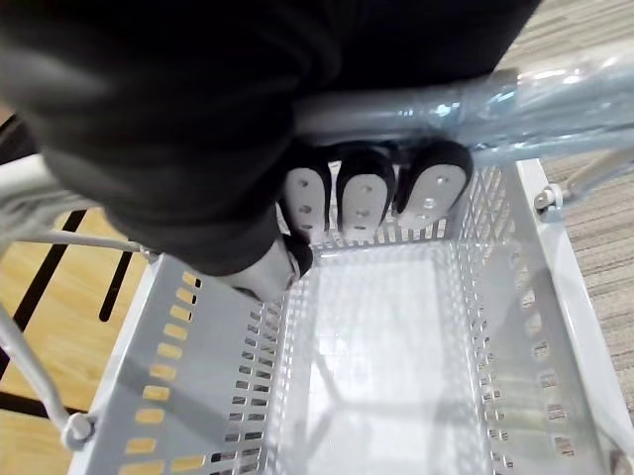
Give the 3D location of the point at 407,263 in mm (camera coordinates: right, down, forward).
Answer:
(123, 19, 374)

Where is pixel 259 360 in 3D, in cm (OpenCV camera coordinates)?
(-5.6, 12.4, 33.0)

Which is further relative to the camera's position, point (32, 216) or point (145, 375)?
point (145, 375)

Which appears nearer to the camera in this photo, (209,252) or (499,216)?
(209,252)

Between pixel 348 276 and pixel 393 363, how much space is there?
0.12 m

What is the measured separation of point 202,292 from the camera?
25.7cm

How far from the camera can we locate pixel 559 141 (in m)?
0.07

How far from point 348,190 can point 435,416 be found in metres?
0.31

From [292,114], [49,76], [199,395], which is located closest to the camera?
[49,76]

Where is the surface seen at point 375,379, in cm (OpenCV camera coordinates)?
(7.3, 14.3, 32.7)

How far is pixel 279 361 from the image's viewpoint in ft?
1.18

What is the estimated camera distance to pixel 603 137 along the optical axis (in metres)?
0.07

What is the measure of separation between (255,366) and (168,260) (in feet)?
0.52

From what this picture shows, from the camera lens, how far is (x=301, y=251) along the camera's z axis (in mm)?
109

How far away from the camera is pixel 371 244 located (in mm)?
396

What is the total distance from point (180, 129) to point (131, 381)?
197 millimetres

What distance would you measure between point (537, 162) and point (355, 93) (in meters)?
0.15

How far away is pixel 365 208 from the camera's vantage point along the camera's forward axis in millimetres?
86

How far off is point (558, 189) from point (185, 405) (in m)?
0.27

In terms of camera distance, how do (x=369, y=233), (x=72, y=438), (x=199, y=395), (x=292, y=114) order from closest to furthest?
(x=292, y=114)
(x=369, y=233)
(x=72, y=438)
(x=199, y=395)

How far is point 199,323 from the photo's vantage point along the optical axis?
25.0 cm

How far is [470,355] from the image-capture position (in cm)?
31.3

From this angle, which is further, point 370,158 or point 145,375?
point 145,375
